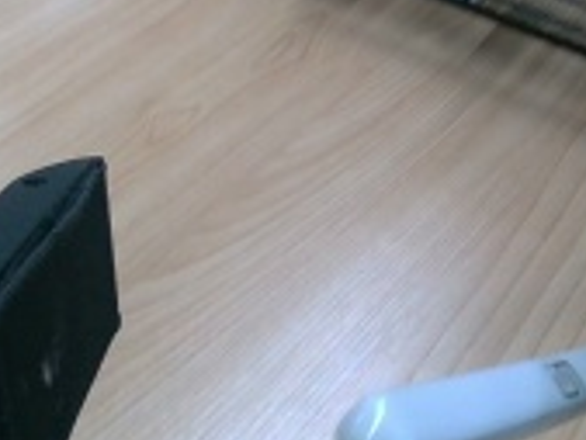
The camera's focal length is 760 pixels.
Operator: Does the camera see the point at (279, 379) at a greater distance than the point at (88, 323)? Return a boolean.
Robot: True
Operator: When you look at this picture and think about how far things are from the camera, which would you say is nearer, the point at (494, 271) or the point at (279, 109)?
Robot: The point at (494, 271).
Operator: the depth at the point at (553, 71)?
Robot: Approximately 375 millimeters.
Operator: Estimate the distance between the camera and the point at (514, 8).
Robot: Approximately 400 millimeters.
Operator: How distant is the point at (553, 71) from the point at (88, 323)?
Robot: Approximately 331 millimeters.
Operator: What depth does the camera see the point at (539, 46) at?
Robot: Approximately 387 millimeters.
